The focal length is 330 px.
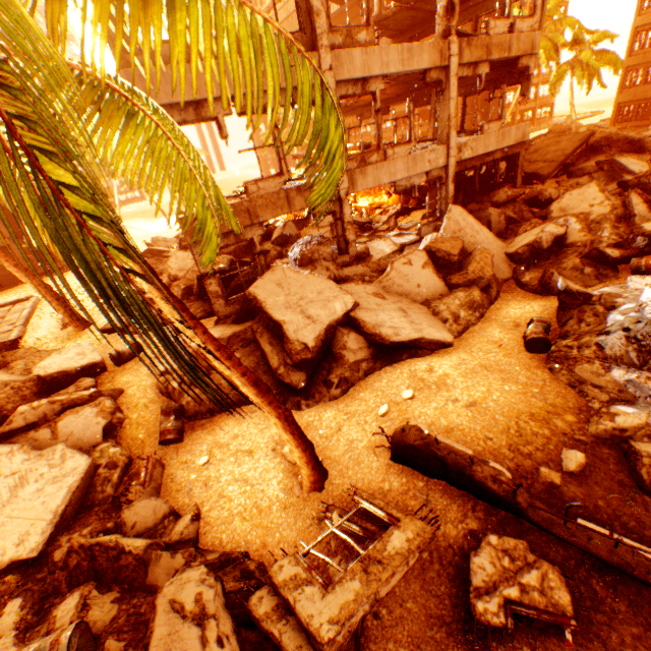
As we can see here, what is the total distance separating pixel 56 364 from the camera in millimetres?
9531

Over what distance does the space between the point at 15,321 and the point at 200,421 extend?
13.8 metres

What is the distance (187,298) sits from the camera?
525 inches

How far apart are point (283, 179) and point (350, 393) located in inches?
247

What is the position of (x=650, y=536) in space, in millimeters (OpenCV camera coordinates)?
(4551, 2956, 4559)

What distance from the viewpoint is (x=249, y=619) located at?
425 cm

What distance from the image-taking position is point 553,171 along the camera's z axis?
1573 cm

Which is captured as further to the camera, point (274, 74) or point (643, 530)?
point (643, 530)

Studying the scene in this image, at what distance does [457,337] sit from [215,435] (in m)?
6.70

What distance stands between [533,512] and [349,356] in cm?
452

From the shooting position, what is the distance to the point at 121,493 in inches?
273

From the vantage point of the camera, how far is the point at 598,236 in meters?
10.1

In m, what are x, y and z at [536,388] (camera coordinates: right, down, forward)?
(4.44, 1.32, 6.85)

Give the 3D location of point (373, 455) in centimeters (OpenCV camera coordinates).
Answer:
(91, 245, 615)

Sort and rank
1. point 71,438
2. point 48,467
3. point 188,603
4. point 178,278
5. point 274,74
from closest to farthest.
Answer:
point 274,74, point 188,603, point 48,467, point 71,438, point 178,278

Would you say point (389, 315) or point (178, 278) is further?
point (178, 278)

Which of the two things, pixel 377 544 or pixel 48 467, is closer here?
pixel 377 544

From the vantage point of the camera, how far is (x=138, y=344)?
4.54 ft

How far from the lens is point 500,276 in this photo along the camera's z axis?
10.7 metres

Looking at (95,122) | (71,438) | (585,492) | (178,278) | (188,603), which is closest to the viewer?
(188,603)

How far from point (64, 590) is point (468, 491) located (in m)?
6.42

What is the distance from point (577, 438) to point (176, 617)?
6600mm

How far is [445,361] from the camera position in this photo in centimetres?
757
